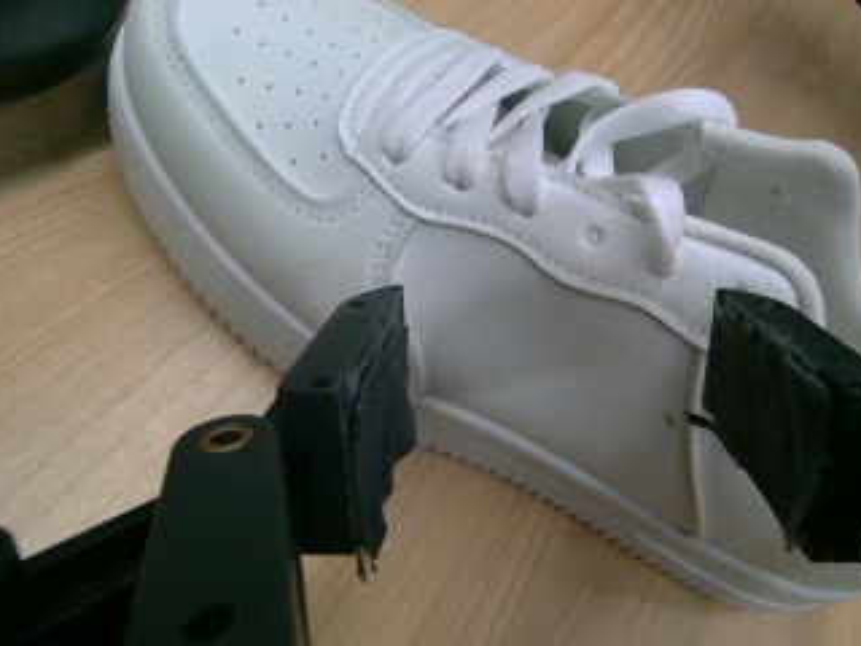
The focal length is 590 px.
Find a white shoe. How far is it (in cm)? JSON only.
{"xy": [332, 176], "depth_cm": 13.6}
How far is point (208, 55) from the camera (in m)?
0.141
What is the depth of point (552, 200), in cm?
12.8
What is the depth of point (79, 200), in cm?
16.8
